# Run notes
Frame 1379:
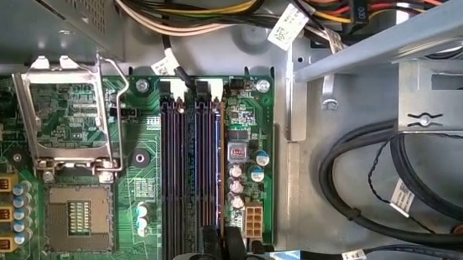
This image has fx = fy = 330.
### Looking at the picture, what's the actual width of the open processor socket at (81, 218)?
1.6 in

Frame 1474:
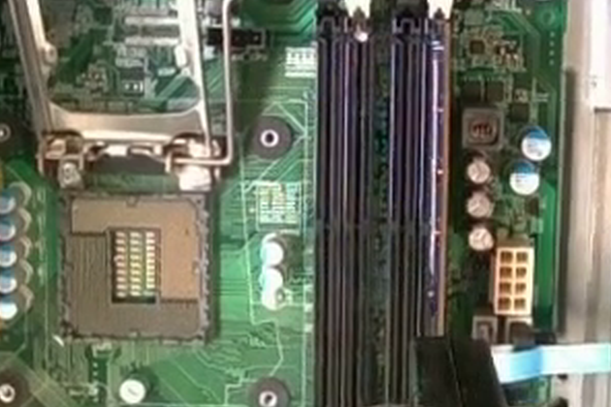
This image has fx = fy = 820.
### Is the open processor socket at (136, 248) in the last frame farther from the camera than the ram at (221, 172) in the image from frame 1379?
Yes

